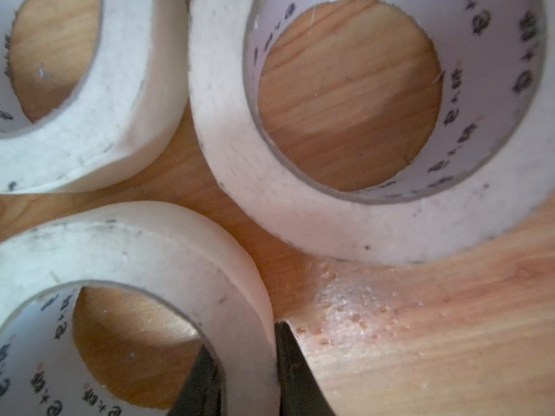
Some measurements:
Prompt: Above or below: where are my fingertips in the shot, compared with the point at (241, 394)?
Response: above

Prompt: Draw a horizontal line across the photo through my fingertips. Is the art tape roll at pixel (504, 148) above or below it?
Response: above

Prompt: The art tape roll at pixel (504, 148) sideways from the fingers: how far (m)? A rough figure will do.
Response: 0.07m to the right

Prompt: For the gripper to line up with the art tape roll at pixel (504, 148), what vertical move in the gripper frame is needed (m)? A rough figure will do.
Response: 0.07m up

